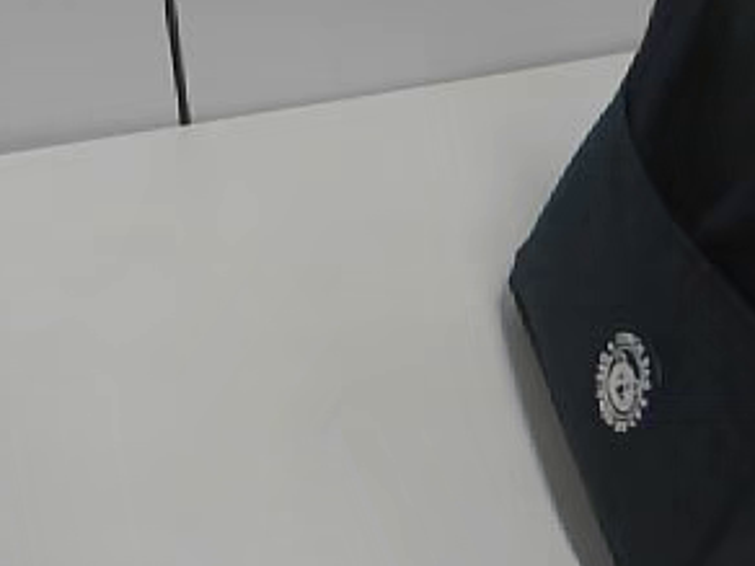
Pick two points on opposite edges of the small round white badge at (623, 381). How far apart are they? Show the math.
Real size ~ 3.5 cm
Edges: (623, 332), (623, 432)
Size in the image = 432 - 332 = 100 px
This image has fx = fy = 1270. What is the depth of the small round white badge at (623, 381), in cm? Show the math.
Depth = focal length * real size / size in the image = 1270 * 3.5 / 100 = 44.5 cm
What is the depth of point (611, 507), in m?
0.440
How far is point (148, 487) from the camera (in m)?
0.494
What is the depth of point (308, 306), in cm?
57.4
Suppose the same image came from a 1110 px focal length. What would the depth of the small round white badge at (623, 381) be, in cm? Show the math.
Depth = focal length * real size / size in the image = 1110 * 3.5 / 100 = 38.9 cm
